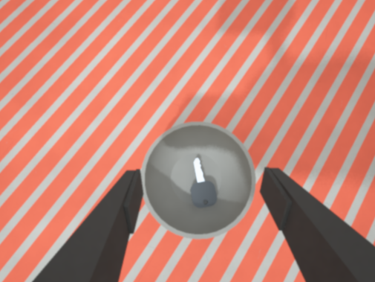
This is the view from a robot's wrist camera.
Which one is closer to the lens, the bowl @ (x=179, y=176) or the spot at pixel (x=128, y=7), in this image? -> the bowl @ (x=179, y=176)
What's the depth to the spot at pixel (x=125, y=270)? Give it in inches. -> 6.3 in
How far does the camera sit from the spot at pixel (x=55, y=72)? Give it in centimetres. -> 19.9 cm
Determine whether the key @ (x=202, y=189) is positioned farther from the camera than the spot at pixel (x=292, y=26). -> no
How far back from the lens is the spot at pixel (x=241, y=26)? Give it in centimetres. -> 21.5 cm
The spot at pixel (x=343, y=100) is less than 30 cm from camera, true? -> yes
